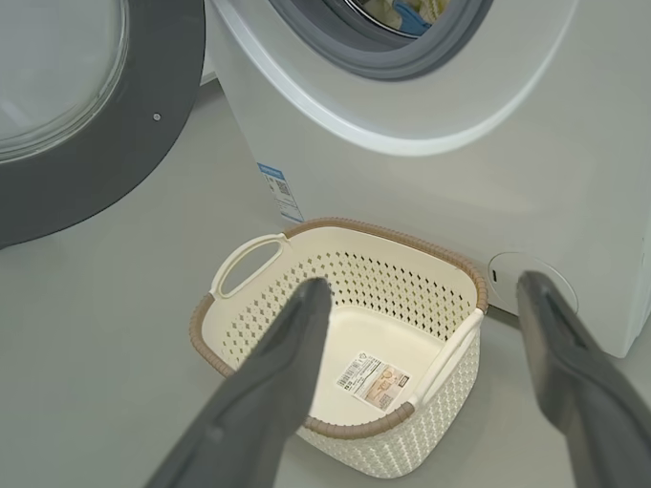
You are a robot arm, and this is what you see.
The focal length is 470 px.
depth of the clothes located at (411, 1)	560 millimetres.
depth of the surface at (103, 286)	861 millimetres.
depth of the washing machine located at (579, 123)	313 millimetres.
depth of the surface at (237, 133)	1187 millimetres.
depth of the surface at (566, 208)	369 millimetres.
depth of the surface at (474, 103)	394 millimetres.
